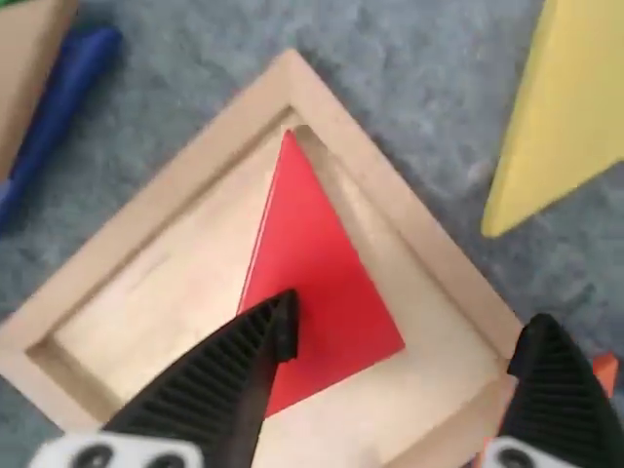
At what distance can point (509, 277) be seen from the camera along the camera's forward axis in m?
0.13

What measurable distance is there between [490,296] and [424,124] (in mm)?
51

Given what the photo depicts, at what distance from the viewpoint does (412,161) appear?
0.12 meters

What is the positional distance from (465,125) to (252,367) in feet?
0.27

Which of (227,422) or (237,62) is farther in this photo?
(237,62)

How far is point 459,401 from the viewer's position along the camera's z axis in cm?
13.3

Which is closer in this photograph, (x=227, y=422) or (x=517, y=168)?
(x=227, y=422)

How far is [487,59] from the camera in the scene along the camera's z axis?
113 millimetres

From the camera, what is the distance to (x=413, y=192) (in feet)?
0.40

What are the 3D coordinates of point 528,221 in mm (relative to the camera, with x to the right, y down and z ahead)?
(57, -3, 122)

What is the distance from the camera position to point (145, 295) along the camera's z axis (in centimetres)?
12.7

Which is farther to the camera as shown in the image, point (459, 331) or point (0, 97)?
point (459, 331)

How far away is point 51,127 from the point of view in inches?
4.50

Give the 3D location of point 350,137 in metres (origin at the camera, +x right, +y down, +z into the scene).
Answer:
(0.008, -0.025, 0.112)

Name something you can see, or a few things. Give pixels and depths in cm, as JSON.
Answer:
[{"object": "red triangle", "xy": [313, 264], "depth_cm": 12.4}, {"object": "tray", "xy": [176, 188], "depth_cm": 11.6}]

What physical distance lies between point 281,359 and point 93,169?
0.07 metres

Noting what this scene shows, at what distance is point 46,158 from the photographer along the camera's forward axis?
0.391ft

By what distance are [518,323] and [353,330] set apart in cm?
4.7
